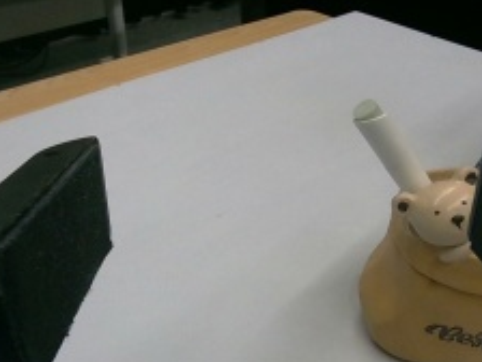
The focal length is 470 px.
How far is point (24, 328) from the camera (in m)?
0.071
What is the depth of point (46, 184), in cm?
7.9
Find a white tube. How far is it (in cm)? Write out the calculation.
Pixel: (388, 138)
Endpoints: (376, 155), (405, 136)
Size in the image = √((405 - 376)² + (155 - 136)²) = 35 px
Physical size ≈ 1.3 cm
Distance from the camera = focal length × physical size / size in the image = 470 × 1.3 / 35 = 17.5 cm
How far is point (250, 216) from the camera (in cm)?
31.9
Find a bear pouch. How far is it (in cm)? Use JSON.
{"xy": [448, 319], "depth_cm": 20.6}
